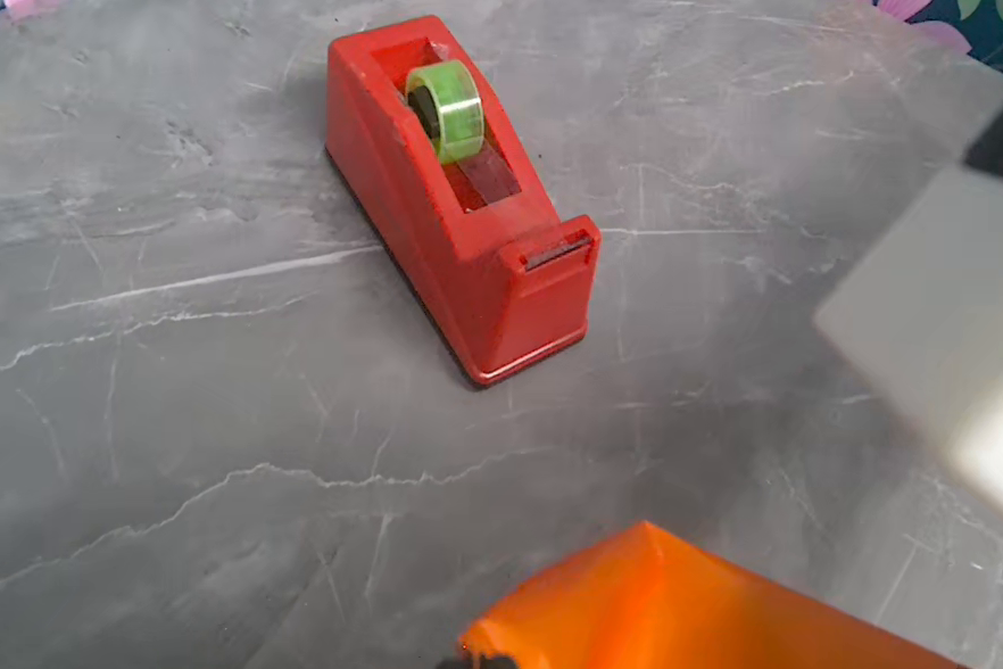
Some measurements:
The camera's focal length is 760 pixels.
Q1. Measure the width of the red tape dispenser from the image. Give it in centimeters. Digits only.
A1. 7.4

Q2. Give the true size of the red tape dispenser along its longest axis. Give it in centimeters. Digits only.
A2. 16.1

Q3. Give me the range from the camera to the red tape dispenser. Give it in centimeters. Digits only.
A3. 31.9

